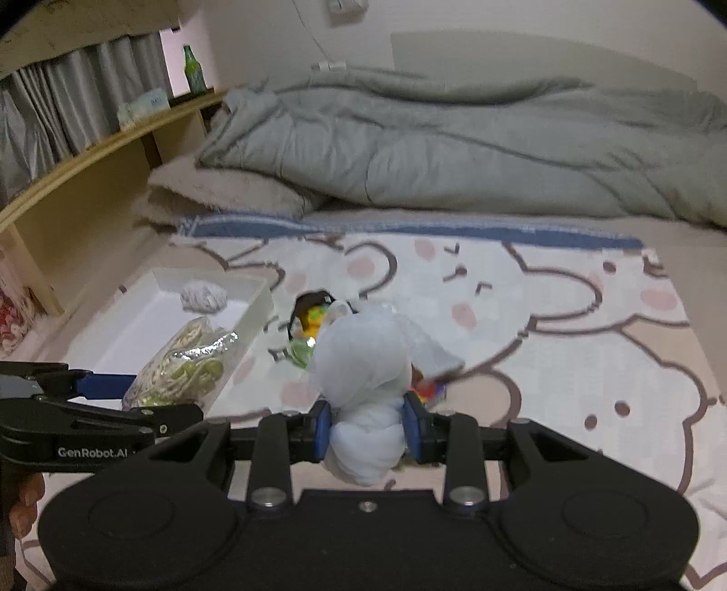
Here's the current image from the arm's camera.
As for the spot at pixel (191,275) and the spot at pixel (502,369), the farther away is the spot at pixel (191,275).
Along the camera's viewing axis, the spot at pixel (133,164) is eighty-six centimetres out.
Relative to the camera, the spot at pixel (296,228) sits at a depth of sixty-four centimetres.
Given the spot at pixel (538,70) and the spot at pixel (482,195), the farther one from the lens is the spot at pixel (538,70).
Judging by eye, the spot at pixel (570,103) is sixty-seven centimetres from the camera.
The distance separating the spot at pixel (296,228) and the spot at pixel (570,103) is roughly eighty centimetres.
